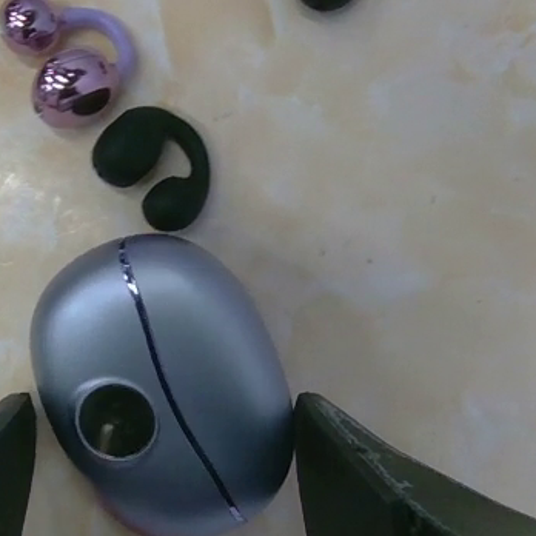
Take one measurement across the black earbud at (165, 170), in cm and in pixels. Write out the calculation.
Physical span: about 2.6 cm
Edges: (114, 121), (202, 206)
Apparent span = sqrt((202 - 114)^2 + (206 - 121)^2) = 122 px
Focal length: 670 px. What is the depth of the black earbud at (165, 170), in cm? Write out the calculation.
Depth = focal length * physical span / apparent span = 670 * 2.6 / 122 = 14.3 cm
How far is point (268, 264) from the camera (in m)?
0.15
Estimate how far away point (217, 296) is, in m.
0.13
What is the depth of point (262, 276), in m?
0.15
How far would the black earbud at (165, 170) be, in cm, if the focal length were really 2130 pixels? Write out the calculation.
Depth = focal length * physical span / apparent span = 2130 * 2.6 / 122 = 45.4 cm
